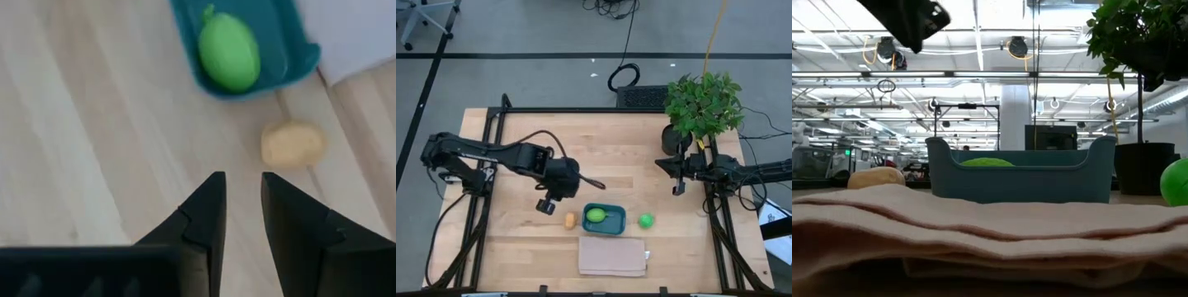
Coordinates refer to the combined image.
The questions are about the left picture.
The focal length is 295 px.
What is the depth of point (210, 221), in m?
0.07
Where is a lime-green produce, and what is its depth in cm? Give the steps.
Position in the image: (230, 51)
Opposite edges: (202, 26), (256, 79)
Size in pixels = sqrt((256 - 202)**2 + (79 - 26)**2) = 76 px
True size ~ 6.6 cm
Distance from the camera = focal length * true size / size in pixels = 295 * 6.6 / 76 = 25.6 cm
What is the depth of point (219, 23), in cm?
24.8
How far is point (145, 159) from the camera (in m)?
0.30
